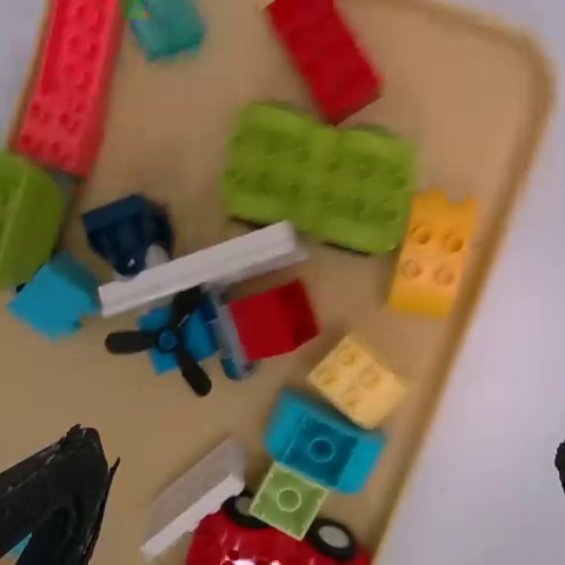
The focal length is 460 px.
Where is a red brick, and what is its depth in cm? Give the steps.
Position in the image: (326, 60)
Endpoints: (296, 68), (353, 35)
Size in the image = √((353 - 296)² + (68 - 35)²) = 66 px
Physical size ≈ 3.3 cm
Depth = focal length × physical size / size in the image = 460 × 3.3 / 66 = 23.0 cm
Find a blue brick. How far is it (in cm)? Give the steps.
Position in the image: (325, 441)
Endpoints: (269, 417), (372, 469)
Size in the image = √((372 - 269)² + (469 - 417)²) = 115 px
Physical size ≈ 6.1 cm
Depth = focal length × physical size / size in the image = 460 × 6.1 / 115 = 24.4 cm
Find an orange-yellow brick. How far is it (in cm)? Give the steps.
Position in the image: (432, 254)
Endpoints: (418, 314), (449, 199)
Size in the image = √((449 - 418)² + (314 - 199)²) = 119 px
Physical size ≈ 6.1 cm
Depth = focal length × physical size / size in the image = 460 × 6.1 / 119 = 23.6 cm
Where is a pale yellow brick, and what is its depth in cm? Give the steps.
Position in the image: (358, 379)
Endpoints: (327, 355), (391, 412)
Size in the image = √((391 - 327)² + (412 - 355)²) = 86 px
Physical size ≈ 4.8 cm
Depth = focal length × physical size / size in the image = 460 × 4.8 / 86 = 25.7 cm
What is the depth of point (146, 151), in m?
0.262
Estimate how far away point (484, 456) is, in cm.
26.0
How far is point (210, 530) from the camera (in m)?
0.245
